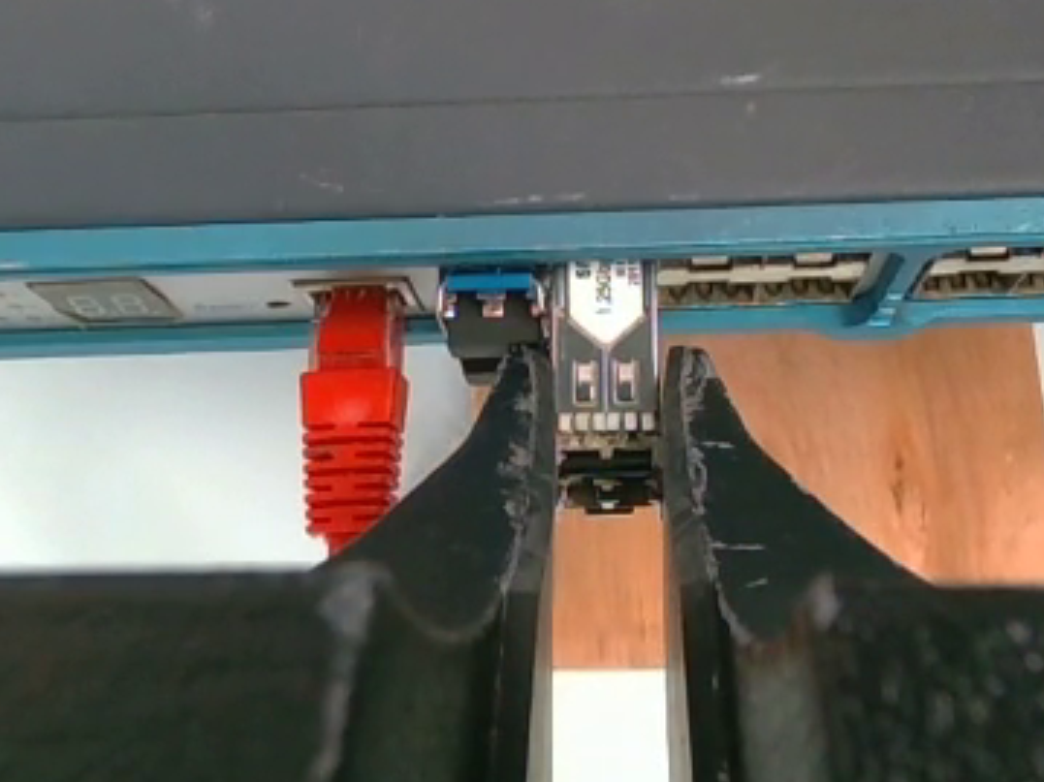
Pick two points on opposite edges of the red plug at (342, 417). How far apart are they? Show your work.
True span ≈ 1.4 cm
Edge pixels: (300, 417), (405, 417)
Span in pixels = 405 - 300 = 105 px
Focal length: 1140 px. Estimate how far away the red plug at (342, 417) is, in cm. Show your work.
Depth = focal length · true span / span in pixels = 1140 · 1.4 / 105 = 15.2 cm
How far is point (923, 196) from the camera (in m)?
0.141
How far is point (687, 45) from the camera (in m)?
0.148
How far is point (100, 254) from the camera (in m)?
0.141
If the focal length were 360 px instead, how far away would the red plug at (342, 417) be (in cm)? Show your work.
Depth = focal length · true span / span in pixels = 360 · 1.4 / 105 = 4.8 cm
